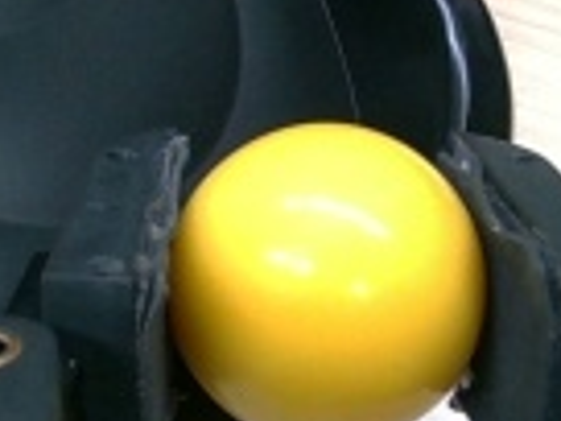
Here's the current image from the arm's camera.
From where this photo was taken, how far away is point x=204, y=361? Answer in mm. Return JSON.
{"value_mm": 89}

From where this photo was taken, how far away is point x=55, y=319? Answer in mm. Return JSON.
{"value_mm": 75}

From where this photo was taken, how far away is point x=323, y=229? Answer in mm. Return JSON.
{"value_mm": 85}

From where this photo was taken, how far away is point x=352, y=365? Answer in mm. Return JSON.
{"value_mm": 84}

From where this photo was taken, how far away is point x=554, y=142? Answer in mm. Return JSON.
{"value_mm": 266}

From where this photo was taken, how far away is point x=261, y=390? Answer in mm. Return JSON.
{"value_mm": 86}

